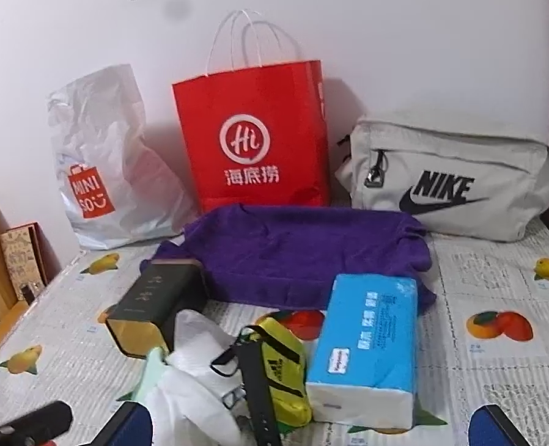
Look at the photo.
**Question:** When you look at this picture and think about how far things are from the camera, which would you say is nearer, the surface at (308,431) or the surface at (460,131)?
[1] the surface at (308,431) [2] the surface at (460,131)
**Answer:** 1

**Question:** the depth at the surface at (353,217)?
[1] 43 inches [2] 23 inches
**Answer:** 2

**Question:** What is the Euclidean distance between the surface at (353,217) and the surface at (44,80)?
[1] 4 inches [2] 7 inches [3] 15 inches [4] 31 inches
**Answer:** 4

**Question:** Under 10 inches from the camera, the surface at (40,172)?
[1] Yes [2] No
**Answer:** 2

**Question:** Please report the distance between the lens and the surface at (298,336).
[1] 8 inches [2] 34 inches [3] 16 inches
**Answer:** 3

